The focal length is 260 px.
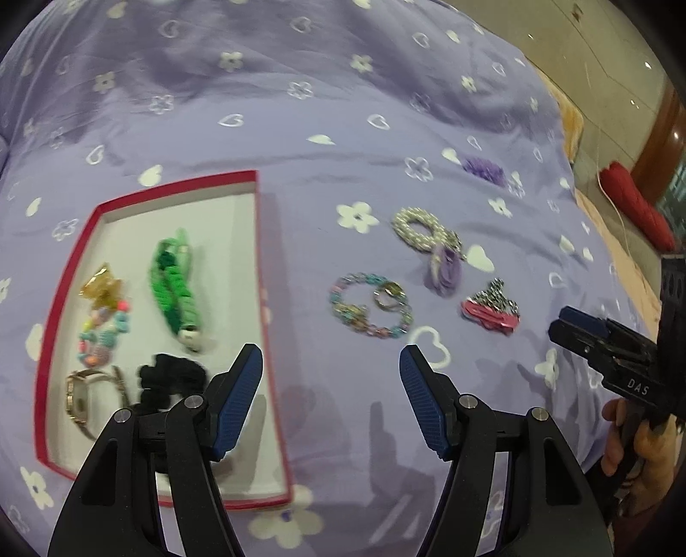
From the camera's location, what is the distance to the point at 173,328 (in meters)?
0.17

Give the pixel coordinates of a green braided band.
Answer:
(176,287)

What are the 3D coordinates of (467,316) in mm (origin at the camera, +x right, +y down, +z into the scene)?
(122, 31, 214)

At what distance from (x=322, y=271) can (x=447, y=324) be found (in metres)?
0.12

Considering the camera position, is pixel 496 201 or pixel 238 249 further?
pixel 496 201

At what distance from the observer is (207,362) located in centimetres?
16.3

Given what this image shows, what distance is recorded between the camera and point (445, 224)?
28.3 centimetres

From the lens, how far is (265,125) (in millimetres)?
329

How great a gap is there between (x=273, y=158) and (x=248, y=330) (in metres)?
0.23

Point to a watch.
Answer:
[81,398]

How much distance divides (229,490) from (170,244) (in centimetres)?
19.1

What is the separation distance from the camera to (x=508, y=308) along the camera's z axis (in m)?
0.23

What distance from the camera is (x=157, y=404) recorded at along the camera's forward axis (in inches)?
5.05

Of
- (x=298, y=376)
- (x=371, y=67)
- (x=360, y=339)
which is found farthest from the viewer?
(x=371, y=67)

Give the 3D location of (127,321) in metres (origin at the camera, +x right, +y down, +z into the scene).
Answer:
(-0.169, 0.033, 0.170)

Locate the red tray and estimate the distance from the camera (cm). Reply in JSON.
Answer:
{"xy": [239, 274], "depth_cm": 20.8}

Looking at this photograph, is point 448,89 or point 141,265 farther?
point 448,89

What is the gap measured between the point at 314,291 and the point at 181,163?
263mm

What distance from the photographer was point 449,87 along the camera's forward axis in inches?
15.84

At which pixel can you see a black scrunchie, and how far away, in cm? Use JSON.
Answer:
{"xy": [167, 377], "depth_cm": 13.4}

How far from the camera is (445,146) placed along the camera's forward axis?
1.354 ft
